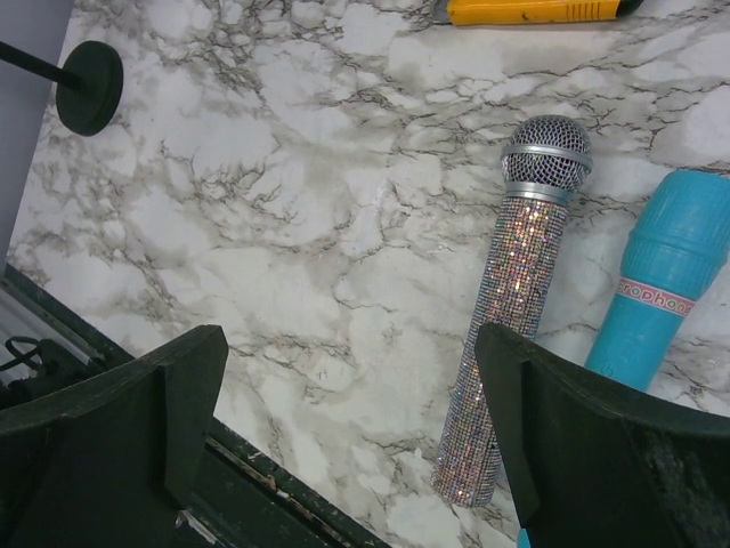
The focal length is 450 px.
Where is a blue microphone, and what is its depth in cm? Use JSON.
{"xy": [667, 285], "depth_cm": 21.9}
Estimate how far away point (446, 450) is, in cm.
27.0
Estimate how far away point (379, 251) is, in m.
0.340
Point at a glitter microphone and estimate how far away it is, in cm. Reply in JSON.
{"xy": [519, 308], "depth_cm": 25.2}
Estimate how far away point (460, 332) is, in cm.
30.8
